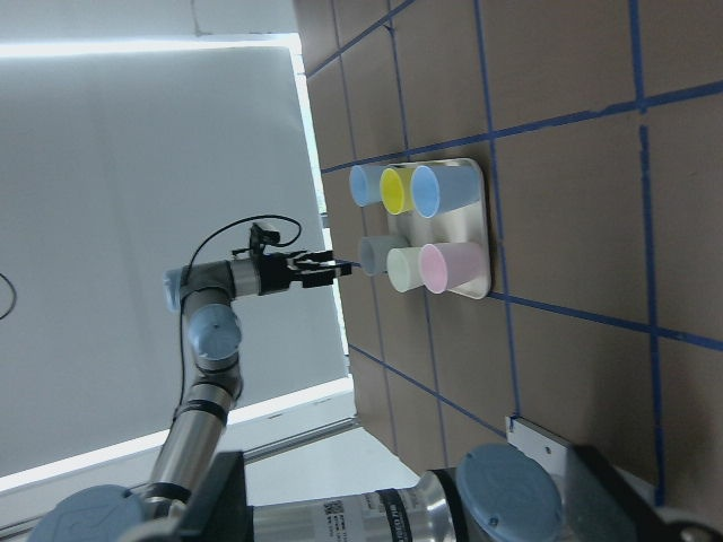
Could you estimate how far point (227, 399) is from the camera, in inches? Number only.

32.9

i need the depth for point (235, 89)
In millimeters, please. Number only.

2099

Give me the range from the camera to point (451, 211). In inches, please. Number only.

34.2

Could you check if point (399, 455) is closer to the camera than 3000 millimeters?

yep

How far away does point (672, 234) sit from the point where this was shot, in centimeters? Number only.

52.4

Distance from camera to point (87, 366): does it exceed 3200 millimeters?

nope

